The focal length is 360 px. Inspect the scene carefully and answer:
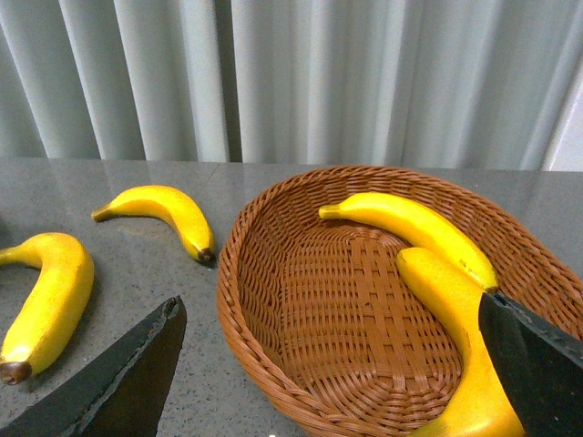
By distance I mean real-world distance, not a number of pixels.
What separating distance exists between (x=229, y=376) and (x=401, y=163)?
20.30 inches

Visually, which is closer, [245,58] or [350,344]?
[350,344]

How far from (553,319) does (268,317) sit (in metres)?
0.205

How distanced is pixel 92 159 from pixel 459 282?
62.1cm

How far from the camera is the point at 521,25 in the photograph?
52.8 centimetres

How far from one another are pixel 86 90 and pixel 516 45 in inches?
26.45

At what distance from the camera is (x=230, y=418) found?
0.762 feet

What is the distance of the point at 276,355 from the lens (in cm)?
25.5

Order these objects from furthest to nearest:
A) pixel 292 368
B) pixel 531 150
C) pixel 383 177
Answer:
1. pixel 531 150
2. pixel 383 177
3. pixel 292 368

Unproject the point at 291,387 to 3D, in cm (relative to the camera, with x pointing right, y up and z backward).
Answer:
(0.0, -8.0, -17.5)

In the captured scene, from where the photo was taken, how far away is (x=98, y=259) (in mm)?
379

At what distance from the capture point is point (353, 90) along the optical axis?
23.89 inches

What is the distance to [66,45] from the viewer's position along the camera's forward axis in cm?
57.4

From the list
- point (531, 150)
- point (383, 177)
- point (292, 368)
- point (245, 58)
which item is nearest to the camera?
point (292, 368)

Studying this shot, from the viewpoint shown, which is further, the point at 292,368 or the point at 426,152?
the point at 426,152

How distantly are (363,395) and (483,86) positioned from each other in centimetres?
52.5

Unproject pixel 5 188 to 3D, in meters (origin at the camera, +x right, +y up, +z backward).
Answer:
(-0.429, 0.052, -0.537)

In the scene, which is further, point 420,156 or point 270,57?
point 420,156

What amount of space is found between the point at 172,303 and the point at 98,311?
0.264 m

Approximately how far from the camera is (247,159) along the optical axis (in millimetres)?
634

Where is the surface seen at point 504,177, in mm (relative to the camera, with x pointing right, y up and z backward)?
(343, 73, -582)

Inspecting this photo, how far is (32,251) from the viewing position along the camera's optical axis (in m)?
0.343

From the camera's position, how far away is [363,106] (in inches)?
24.21
